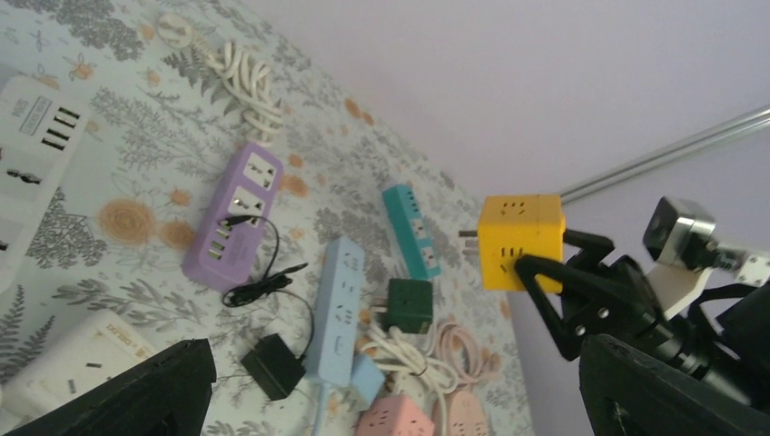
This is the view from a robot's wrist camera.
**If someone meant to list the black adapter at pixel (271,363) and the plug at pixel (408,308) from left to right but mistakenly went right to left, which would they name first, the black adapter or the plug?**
The plug.

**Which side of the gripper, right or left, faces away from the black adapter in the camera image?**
Right.

